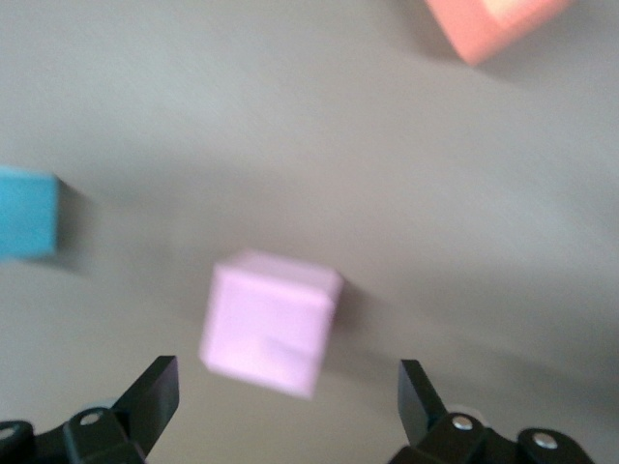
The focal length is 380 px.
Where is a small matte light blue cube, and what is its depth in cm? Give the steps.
Location: (29, 193)
Edge pixels: (29, 171), (29, 257)
Span in the image = 257 − 171 = 86 px
True span ≈ 6.0 cm
Distance from the camera = focal length × true span / span in the image = 380 × 6.0 / 86 = 26.5 cm
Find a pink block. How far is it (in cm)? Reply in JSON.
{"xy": [272, 304], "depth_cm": 19.8}
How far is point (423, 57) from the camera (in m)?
0.23
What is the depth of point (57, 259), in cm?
28.8
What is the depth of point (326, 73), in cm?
24.2
